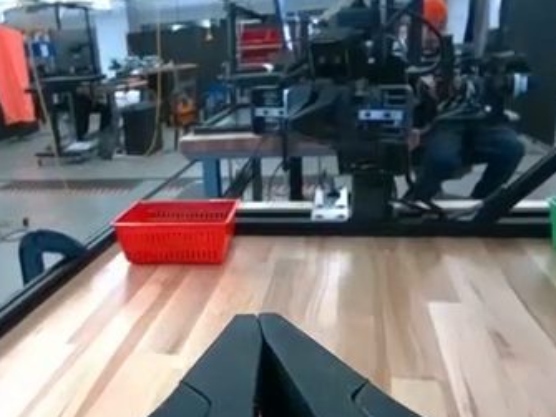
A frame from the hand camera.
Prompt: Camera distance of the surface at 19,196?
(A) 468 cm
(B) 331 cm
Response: A

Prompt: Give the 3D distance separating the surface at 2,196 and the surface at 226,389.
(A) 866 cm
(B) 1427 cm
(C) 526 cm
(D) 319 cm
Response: C

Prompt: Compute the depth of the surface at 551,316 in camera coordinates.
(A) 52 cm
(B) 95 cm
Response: A

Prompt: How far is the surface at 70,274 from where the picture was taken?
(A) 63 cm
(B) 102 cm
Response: A

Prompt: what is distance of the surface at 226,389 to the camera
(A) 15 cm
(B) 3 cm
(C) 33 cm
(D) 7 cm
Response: D

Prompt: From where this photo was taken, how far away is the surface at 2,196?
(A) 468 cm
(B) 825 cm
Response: A

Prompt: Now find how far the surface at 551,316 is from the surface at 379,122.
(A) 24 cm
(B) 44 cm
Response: A

